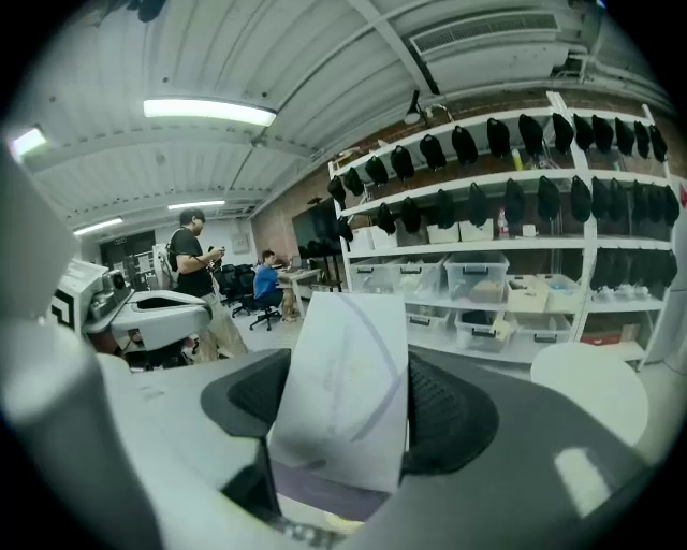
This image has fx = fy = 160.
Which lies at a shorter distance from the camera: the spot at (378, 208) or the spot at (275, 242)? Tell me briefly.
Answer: The spot at (378, 208) is closer.
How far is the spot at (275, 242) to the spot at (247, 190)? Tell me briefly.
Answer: ~155 cm
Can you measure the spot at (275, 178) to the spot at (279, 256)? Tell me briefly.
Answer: I get 196 cm.
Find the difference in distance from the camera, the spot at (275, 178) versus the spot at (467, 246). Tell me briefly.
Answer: Around 239 cm, I think.
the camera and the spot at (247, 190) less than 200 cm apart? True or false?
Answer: False.
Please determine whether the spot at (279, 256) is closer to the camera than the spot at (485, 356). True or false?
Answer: False.
